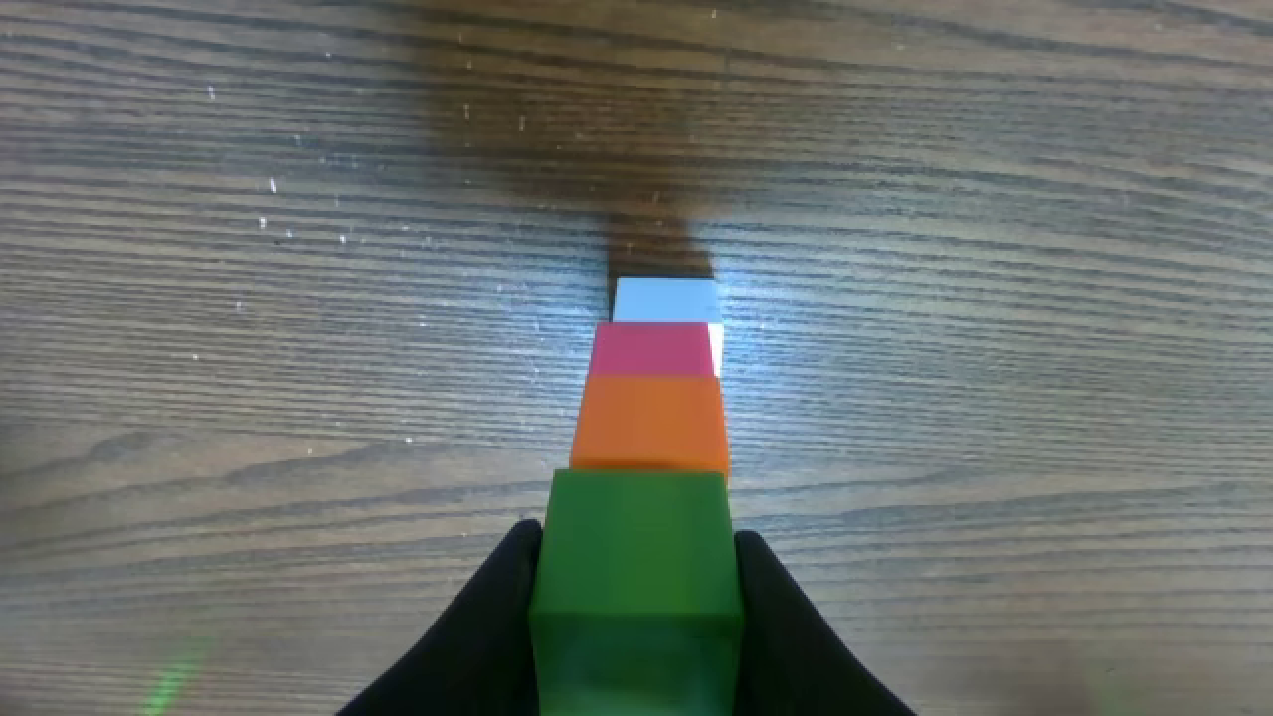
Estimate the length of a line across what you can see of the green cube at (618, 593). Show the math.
Physical size ~ 2.4 cm
Edges: (534, 593), (738, 593)
Apparent size = 738 - 534 = 204 px
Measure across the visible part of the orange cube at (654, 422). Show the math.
Physical size ~ 2.4 cm
Edges: (580, 418), (725, 427)
Apparent size = sqrt((725 - 580)**2 + (427 - 418)**2) = 145 px
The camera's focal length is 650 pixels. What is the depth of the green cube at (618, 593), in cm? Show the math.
Depth = focal length * physical size / apparent size = 650 * 2.4 / 204 = 7.6 cm
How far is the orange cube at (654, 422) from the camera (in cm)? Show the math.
Depth = focal length * physical size / apparent size = 650 * 2.4 / 145 = 10.8 cm
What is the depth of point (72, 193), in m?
0.164
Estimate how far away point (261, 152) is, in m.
0.158
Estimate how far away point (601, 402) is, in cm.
11.2
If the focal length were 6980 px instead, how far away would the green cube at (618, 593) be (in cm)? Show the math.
Depth = focal length * physical size / apparent size = 6980 * 2.4 / 204 = 82.1 cm
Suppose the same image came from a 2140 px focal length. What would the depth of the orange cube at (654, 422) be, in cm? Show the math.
Depth = focal length * physical size / apparent size = 2140 * 2.4 / 145 = 35.4 cm
